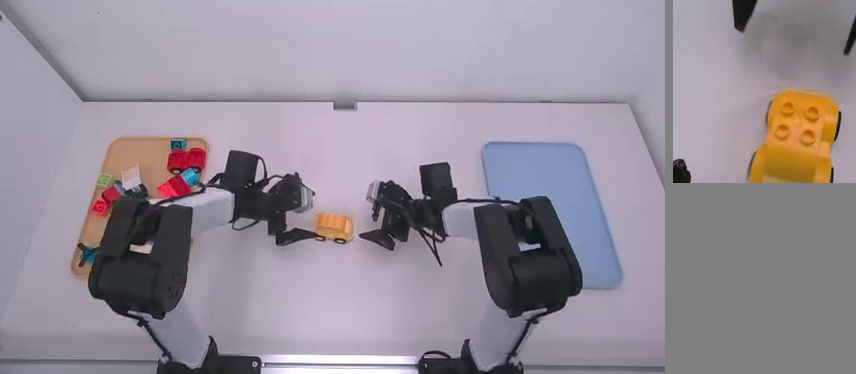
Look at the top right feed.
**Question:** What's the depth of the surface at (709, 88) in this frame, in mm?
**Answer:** Approx. 223 mm

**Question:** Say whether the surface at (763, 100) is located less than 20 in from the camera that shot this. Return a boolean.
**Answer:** True

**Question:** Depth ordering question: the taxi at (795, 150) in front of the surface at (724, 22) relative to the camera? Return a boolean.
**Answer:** True

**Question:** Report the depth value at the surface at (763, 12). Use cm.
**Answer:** Approx. 28.4 cm

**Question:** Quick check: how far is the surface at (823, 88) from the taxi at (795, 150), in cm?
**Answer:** Approx. 9.9 cm

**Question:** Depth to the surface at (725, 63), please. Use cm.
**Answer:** Approx. 24.1 cm

